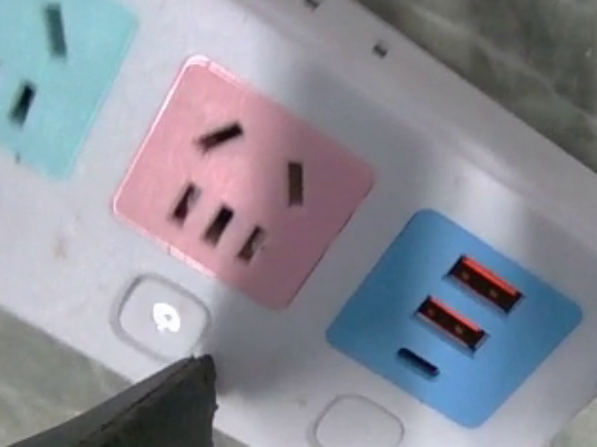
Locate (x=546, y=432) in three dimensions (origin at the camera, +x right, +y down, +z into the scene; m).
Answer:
(0.044, 0.037, 0.139)

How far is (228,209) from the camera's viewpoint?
136 millimetres

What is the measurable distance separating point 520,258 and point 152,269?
0.062 m

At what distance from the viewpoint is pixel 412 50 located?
14.0cm

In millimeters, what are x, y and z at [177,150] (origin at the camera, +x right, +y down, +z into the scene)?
(-18, -11, 134)

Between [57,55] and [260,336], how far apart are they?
55mm

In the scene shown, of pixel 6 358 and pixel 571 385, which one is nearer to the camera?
pixel 571 385

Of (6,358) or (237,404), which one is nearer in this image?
(237,404)

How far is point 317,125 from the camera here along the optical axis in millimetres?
126

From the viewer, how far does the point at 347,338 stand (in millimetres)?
140

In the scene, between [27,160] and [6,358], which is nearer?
[27,160]

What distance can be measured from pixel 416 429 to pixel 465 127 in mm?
56

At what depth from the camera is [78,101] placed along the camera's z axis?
0.442 feet

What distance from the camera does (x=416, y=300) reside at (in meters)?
0.134

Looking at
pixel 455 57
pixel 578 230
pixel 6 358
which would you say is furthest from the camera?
pixel 6 358

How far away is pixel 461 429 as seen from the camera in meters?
0.142

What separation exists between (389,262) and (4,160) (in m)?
0.064

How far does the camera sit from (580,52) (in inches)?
5.61

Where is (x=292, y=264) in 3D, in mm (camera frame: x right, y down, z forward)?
(0, 7, 137)

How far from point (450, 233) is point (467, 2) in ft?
0.145

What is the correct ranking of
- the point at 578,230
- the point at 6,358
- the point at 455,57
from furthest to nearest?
the point at 6,358 → the point at 455,57 → the point at 578,230

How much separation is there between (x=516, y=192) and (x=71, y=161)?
0.233 ft

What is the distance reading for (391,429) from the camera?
0.146 meters
